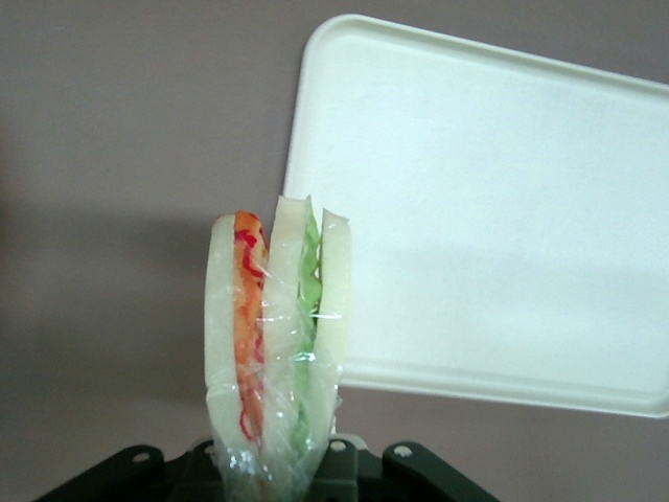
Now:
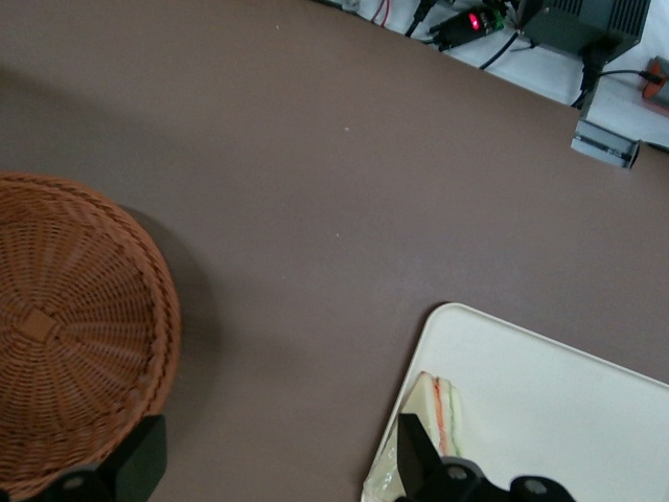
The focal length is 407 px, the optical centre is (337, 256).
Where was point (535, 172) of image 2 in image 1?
out of view
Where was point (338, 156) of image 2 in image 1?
out of view
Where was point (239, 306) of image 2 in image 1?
out of view
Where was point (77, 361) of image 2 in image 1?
out of view
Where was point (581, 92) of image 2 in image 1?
out of view
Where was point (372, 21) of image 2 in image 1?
out of view
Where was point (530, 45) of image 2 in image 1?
out of view
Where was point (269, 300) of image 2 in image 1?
[40, 75]
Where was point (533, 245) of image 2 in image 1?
out of view
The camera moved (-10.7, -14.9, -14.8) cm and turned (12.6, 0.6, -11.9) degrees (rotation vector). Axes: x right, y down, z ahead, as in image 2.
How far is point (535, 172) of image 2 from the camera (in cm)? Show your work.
Match in image 1: out of view, so can't triangulate
Estimated depth: about 48.9 cm
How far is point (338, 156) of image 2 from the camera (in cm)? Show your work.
Match in image 1: out of view, so can't triangulate
Estimated depth: about 46.6 cm
